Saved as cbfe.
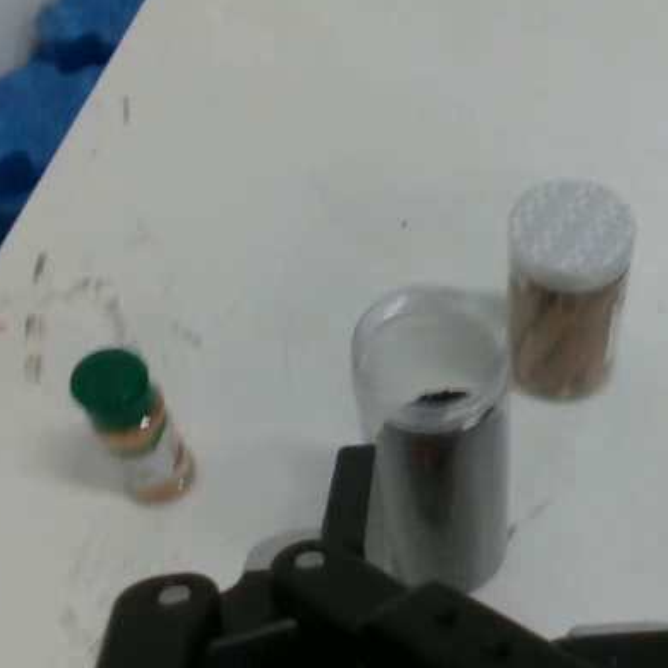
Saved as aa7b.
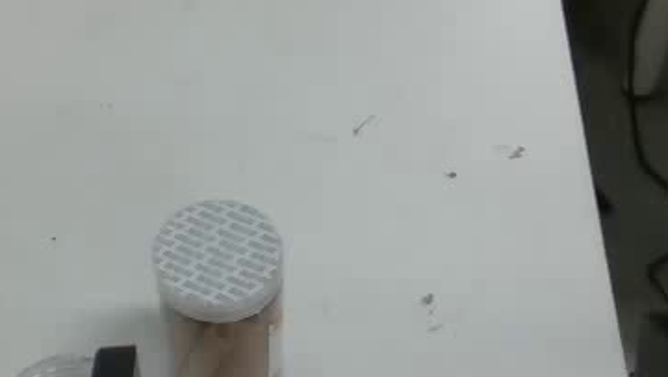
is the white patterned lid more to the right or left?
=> left
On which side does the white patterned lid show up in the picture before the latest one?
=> right
